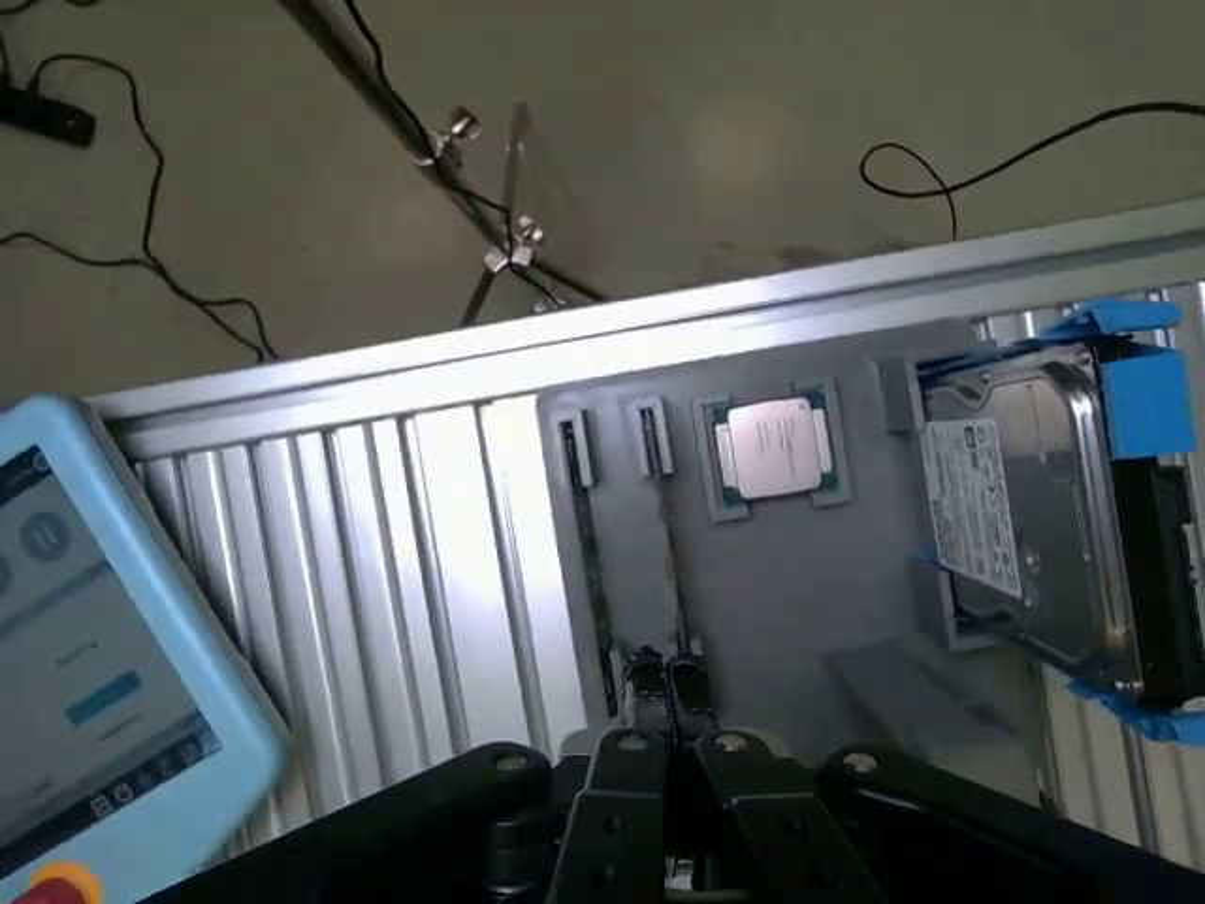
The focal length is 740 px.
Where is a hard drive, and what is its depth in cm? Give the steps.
Pixel: (1057, 535)
Edges: (1042, 346), (1077, 678)
Apparent size = sqrt((1077 - 1042)^2 + (678 - 346)^2) = 334 px
Actual size: about 10.0 cm
Depth = focal length * actual size / apparent size = 740 * 10.0 / 334 = 22.2 cm
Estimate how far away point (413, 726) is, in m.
0.368
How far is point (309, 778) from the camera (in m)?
0.372
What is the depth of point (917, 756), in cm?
21.7
